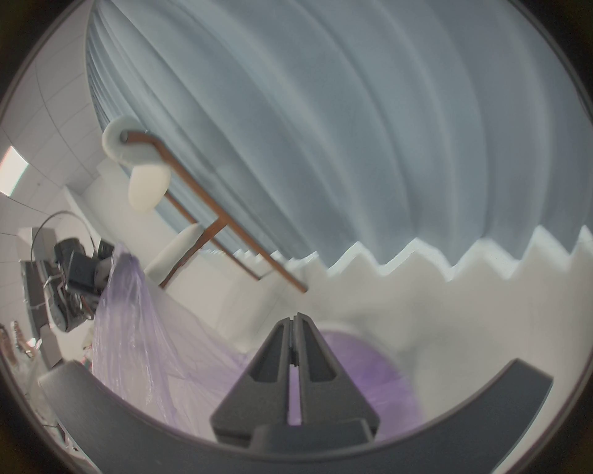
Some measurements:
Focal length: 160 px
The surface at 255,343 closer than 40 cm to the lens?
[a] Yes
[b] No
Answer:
b
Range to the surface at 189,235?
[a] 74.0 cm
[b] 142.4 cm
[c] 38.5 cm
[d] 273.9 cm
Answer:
c
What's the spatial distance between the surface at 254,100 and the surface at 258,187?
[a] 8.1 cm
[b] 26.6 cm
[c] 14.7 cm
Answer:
b
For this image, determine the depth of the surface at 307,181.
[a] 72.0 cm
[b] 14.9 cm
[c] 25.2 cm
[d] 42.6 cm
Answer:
d
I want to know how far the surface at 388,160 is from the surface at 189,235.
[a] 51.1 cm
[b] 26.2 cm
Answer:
a
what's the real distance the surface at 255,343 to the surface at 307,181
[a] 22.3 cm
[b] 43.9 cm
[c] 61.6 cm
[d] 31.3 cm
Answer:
c
